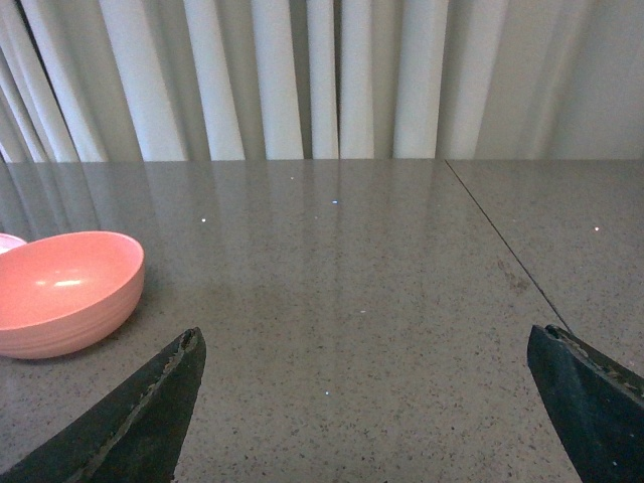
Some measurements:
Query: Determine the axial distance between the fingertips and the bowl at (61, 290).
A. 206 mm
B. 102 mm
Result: A.
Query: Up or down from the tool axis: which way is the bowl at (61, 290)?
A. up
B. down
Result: B.
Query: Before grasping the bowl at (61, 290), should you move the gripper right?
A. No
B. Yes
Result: A.
